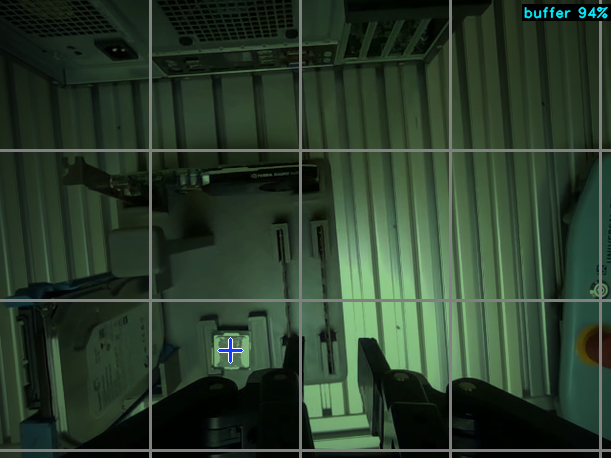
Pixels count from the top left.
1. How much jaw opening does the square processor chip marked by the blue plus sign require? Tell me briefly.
Best guess: 35 mm.
